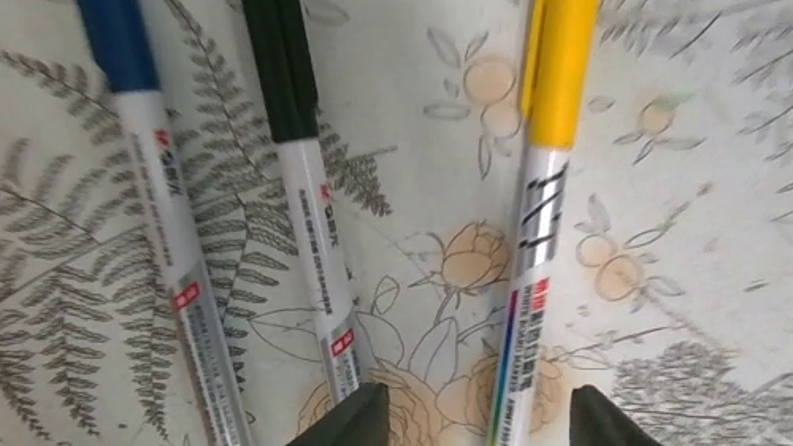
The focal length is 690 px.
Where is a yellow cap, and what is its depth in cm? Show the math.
Pixel: (563, 19)
Opposite edges: (531, 46), (587, 57)
Span in the image = √((587 - 531)² + (57 - 46)²) = 57 px
Actual span ≈ 1.4 cm
Distance from the camera = focal length × actual span / span in the image = 690 × 1.4 / 57 = 16.9 cm
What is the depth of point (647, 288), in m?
0.184
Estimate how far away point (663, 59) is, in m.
0.168
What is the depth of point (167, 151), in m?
0.155
